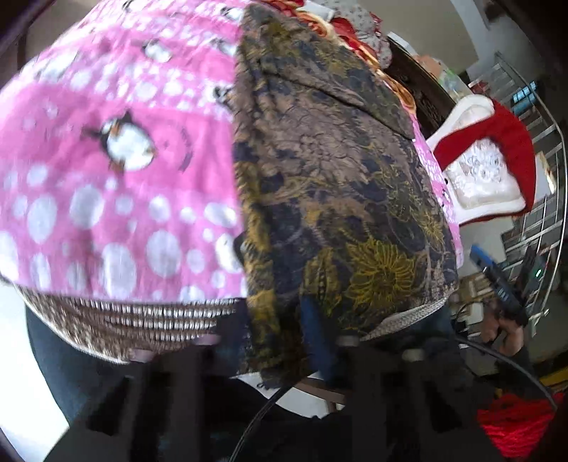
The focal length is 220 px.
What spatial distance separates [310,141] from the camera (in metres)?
0.19

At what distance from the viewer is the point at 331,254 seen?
0.15 meters

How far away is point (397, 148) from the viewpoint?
31.8 centimetres

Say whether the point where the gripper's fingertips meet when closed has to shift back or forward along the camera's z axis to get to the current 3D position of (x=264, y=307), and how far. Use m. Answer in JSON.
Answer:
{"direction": "back", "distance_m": 0.021}

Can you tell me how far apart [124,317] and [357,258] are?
159 millimetres

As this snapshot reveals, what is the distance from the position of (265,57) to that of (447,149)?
818 mm

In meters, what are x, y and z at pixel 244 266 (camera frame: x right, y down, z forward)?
(-0.016, 0.012, 0.114)

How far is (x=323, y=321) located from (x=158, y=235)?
0.09 m

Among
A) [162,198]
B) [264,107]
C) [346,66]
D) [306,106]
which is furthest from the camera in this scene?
[346,66]

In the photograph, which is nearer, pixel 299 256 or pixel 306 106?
pixel 299 256

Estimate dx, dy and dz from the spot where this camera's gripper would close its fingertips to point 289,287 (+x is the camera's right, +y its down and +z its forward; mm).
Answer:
(9, -9, -9)

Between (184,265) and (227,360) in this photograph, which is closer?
(227,360)

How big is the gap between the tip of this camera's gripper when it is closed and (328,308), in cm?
3.6

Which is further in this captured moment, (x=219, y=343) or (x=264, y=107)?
(x=264, y=107)

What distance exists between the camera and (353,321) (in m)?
0.14

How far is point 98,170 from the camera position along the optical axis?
0.08m

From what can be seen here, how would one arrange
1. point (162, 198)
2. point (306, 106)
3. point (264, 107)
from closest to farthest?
point (162, 198)
point (264, 107)
point (306, 106)

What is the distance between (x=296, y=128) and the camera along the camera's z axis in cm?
18.7

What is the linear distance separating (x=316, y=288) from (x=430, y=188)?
380mm

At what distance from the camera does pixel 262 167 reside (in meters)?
0.14

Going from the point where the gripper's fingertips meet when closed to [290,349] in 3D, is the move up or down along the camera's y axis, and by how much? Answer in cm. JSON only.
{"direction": "down", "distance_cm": 2.5}

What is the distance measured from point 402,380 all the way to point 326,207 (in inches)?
5.27

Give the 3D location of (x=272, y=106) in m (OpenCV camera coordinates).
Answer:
(-0.002, -0.131, 0.181)

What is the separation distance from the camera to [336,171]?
19.3 centimetres

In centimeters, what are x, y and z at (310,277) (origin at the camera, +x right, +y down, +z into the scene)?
(2.2, 2.2, 13.2)

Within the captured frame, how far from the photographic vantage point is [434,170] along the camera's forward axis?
0.51 meters

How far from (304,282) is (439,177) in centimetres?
67.3
